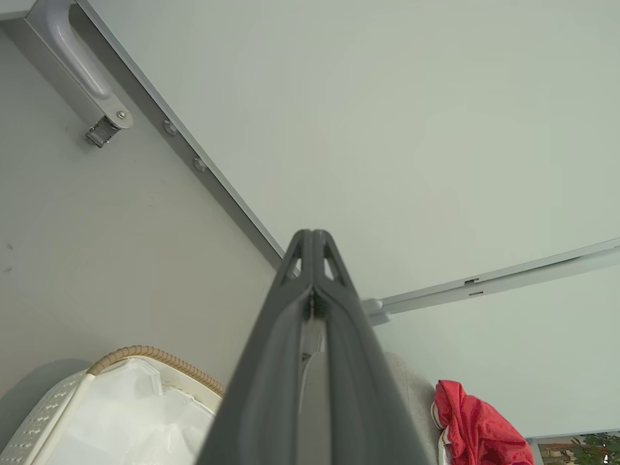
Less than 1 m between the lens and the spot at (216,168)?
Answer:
Yes
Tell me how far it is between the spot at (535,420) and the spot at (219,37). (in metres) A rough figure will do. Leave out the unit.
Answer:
1.62
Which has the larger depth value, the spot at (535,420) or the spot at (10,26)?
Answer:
spot at (535,420)
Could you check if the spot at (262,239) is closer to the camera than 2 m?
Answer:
Yes
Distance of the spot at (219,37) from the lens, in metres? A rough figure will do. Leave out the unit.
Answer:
0.60
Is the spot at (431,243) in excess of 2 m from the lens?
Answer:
No
